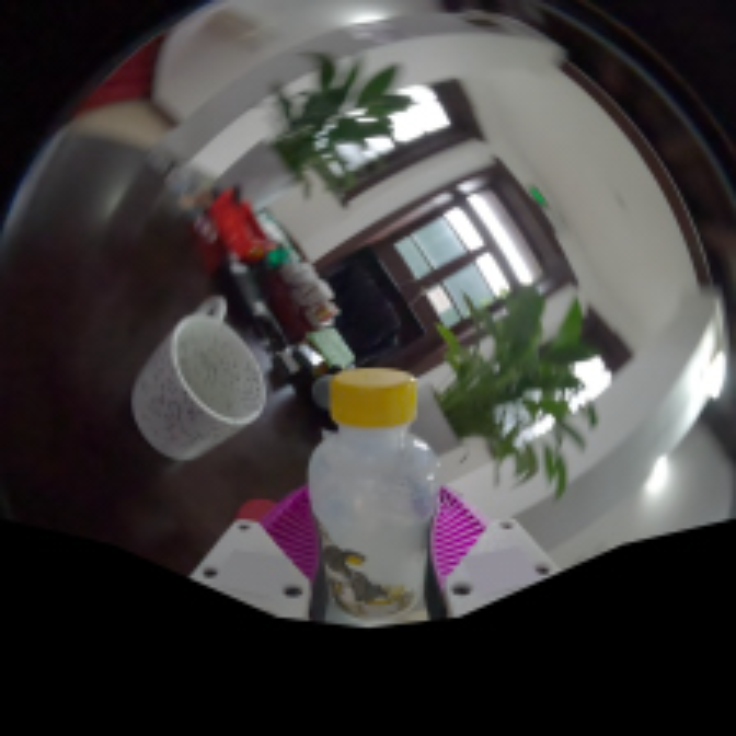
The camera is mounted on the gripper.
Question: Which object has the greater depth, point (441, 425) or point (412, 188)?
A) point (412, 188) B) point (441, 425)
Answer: A)

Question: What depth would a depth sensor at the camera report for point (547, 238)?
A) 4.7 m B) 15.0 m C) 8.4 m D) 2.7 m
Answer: D)

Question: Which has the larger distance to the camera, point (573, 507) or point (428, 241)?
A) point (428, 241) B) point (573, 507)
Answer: A)

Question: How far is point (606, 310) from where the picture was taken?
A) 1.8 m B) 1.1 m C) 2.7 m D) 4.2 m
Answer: C)

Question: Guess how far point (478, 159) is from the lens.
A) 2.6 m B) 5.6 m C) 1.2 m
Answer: A)

